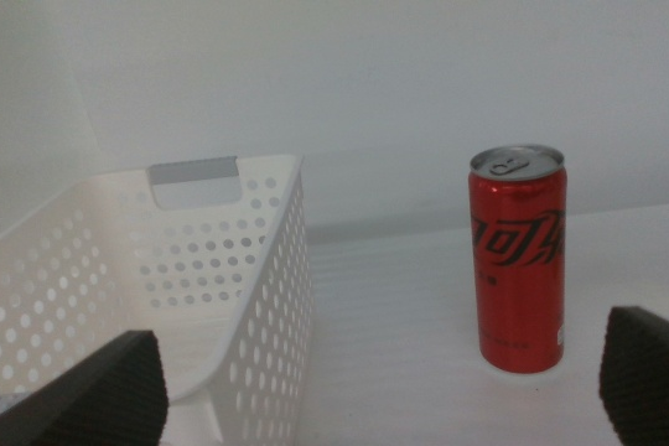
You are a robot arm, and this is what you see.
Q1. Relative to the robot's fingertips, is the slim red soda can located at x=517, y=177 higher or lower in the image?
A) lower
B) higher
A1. B

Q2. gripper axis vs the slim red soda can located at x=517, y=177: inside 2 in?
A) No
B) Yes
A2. A

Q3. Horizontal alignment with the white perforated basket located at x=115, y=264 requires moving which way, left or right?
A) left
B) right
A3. A

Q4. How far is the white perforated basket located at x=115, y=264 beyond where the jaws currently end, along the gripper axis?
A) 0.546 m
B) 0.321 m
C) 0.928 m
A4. B

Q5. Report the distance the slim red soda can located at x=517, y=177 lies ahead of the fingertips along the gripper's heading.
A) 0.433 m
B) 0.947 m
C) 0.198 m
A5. C

